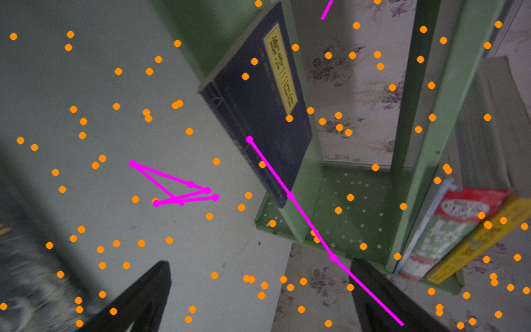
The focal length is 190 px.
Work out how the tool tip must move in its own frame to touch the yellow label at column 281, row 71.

2.2 centimeters right, 8.0 centimeters up and 17.7 centimeters forward.

